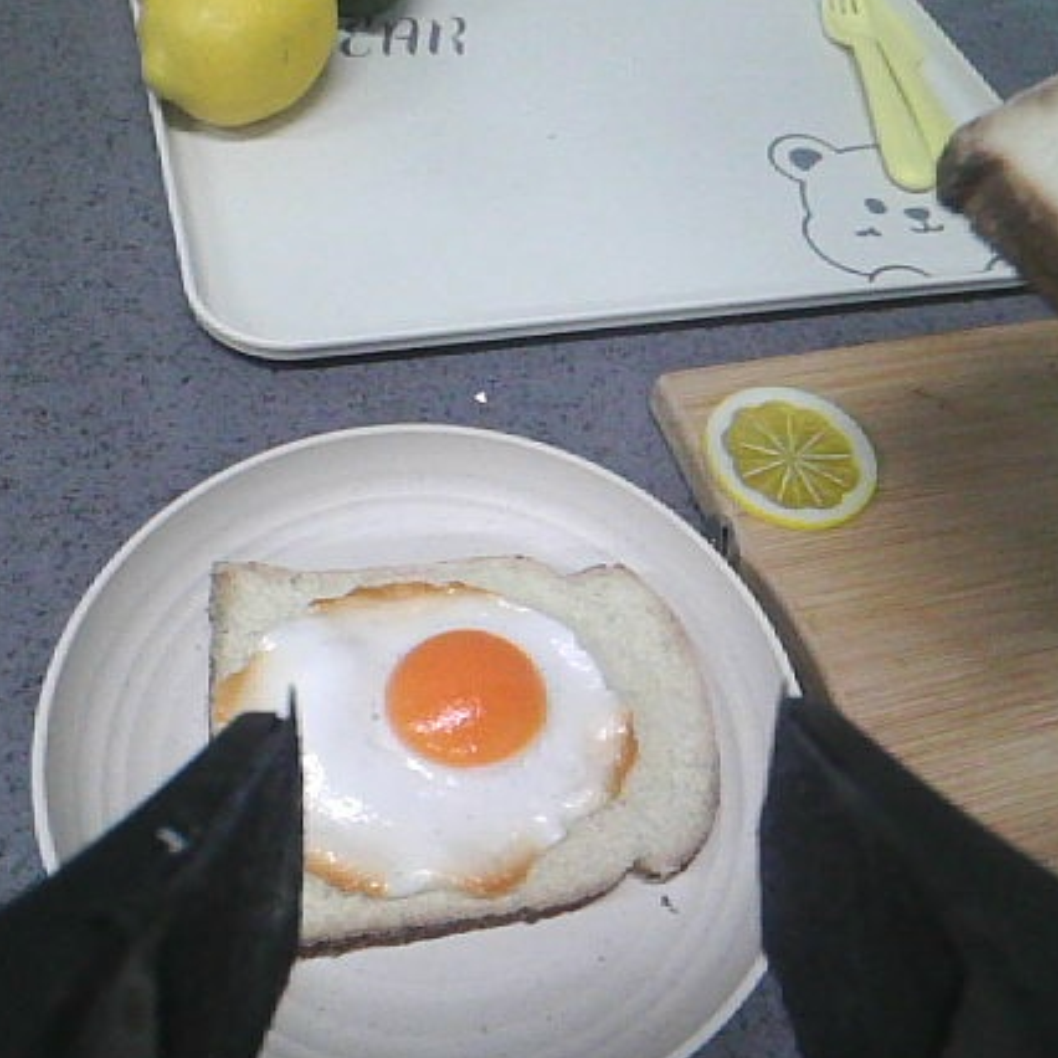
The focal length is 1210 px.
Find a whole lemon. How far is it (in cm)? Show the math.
Pixel: (237, 31)
Edge pixels: (142, 42), (334, 42)
Size in pixels = 334 - 142 = 192 px
Actual size ≈ 7.2 cm
Depth = focal length · actual size / size in pixels = 1210 · 7.2 / 192 = 45.4 cm
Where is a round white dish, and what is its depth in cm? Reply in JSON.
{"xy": [507, 1031], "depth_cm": 29.0}
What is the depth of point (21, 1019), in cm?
6.8
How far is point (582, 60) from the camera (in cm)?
55.1
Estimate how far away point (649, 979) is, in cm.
30.1
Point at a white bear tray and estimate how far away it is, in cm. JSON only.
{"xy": [572, 142], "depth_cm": 51.3}
